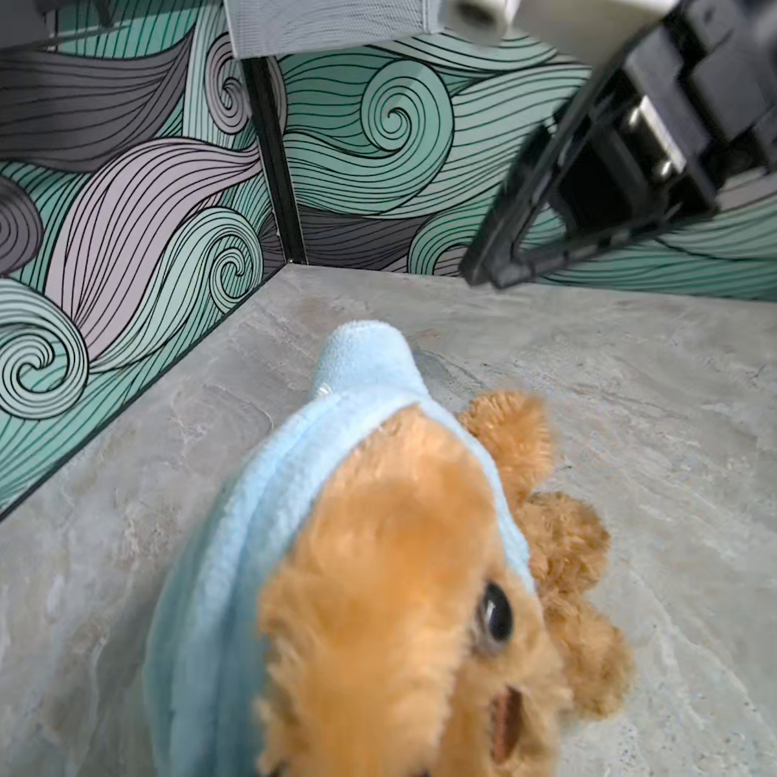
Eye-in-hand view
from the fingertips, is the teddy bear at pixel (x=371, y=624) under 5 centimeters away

Yes.

